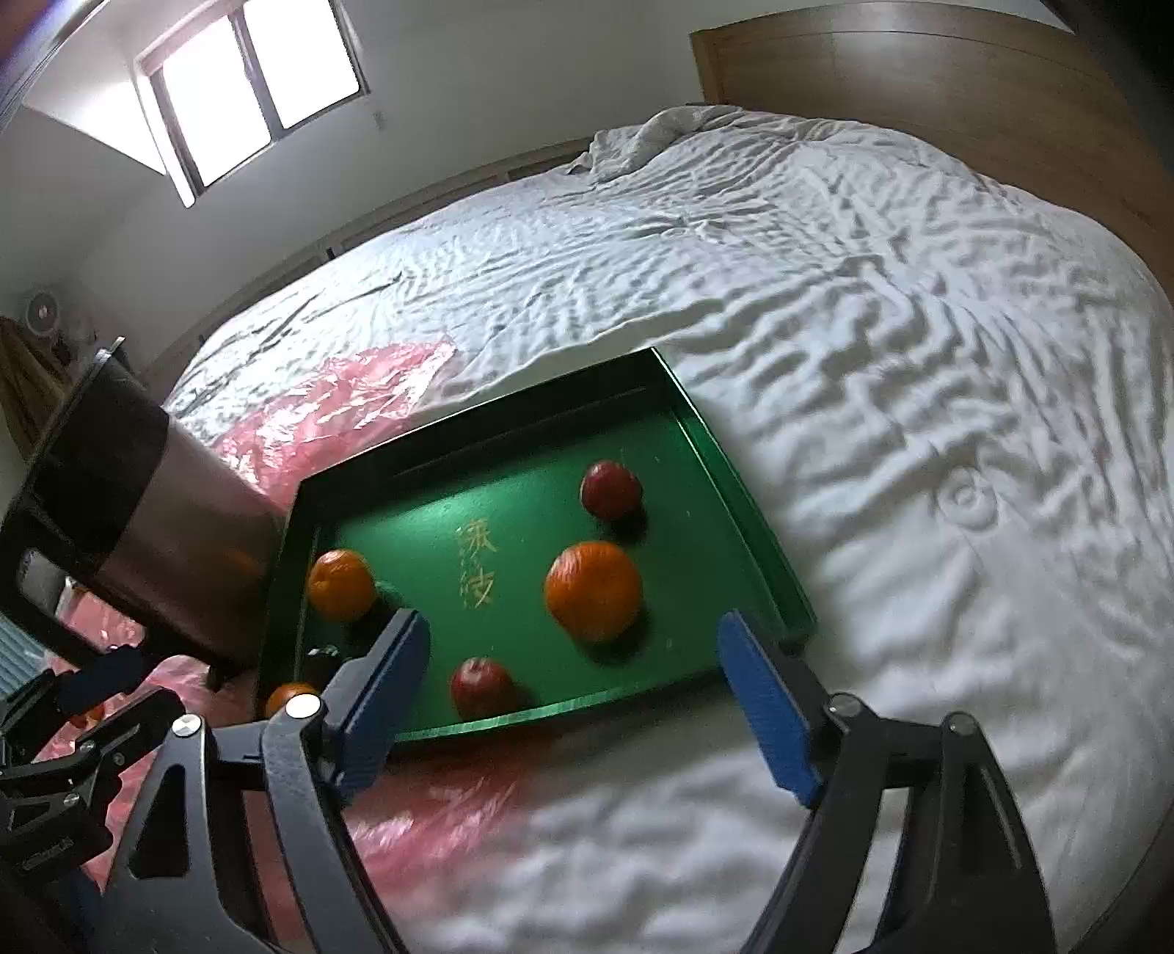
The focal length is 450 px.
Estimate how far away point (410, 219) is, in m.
1.546
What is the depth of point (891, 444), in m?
0.222
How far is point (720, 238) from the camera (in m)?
0.469
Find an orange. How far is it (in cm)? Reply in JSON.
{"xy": [593, 591], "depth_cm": 19.1}
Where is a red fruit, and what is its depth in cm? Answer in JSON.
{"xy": [609, 492], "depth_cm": 23.8}
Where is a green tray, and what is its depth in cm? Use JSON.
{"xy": [462, 511], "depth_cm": 29.1}
